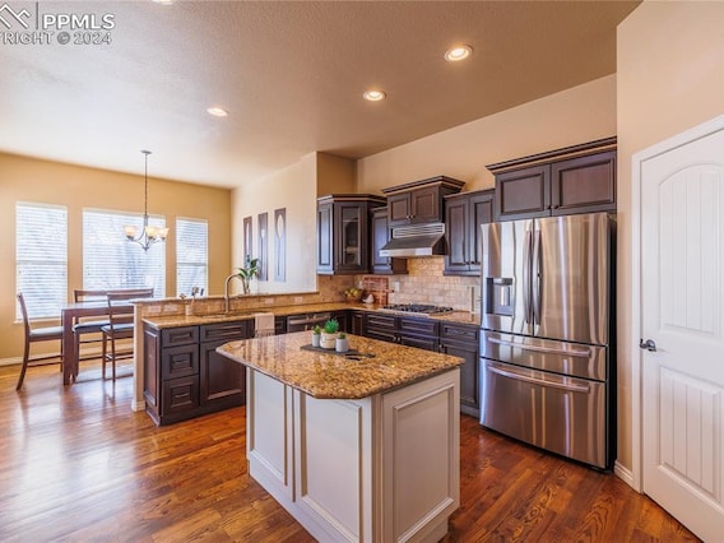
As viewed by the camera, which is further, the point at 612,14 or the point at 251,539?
the point at 612,14

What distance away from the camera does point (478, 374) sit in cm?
327

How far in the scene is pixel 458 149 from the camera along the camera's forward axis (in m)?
4.17

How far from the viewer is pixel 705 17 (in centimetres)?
183

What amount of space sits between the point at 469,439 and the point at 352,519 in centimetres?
166

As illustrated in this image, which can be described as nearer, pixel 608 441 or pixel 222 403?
pixel 608 441

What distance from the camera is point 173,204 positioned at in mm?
6706

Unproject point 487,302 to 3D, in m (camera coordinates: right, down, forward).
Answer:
(1.10, 0.27, 3.04)

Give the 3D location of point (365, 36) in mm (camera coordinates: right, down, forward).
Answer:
(24, -1676, 2482)

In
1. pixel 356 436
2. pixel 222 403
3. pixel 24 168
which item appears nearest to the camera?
pixel 356 436

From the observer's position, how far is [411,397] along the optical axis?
1647 mm

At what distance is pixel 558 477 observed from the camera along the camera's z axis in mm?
2383

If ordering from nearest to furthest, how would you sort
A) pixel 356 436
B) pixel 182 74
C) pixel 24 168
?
pixel 356 436 < pixel 182 74 < pixel 24 168

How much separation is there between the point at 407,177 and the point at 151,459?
409 centimetres

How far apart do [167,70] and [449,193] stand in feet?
9.58

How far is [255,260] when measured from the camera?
6606 mm

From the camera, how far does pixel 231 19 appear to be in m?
2.30

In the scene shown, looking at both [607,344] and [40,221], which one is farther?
[40,221]

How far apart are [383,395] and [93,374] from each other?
5.02 m

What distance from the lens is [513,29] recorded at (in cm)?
242

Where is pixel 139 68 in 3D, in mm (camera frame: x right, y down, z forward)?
(-1803, -1650, 2834)

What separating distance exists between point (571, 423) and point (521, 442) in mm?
496

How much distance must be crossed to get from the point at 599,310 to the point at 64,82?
4688 millimetres
